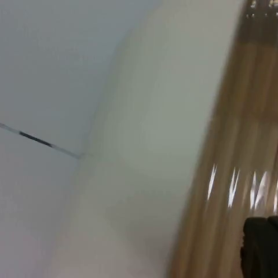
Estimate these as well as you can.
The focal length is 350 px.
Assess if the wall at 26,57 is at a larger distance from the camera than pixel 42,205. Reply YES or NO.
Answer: NO.
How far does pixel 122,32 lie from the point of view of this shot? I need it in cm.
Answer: Maybe 35.1 cm.
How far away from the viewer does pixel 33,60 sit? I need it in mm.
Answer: It's roughly 279 mm from the lens.
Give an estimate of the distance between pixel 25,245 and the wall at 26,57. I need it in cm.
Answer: The distance is about 20.1 cm.
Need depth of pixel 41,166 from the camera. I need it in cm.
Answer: Depth: 34.8 cm.
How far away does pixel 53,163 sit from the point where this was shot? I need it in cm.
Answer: About 35.2 cm.
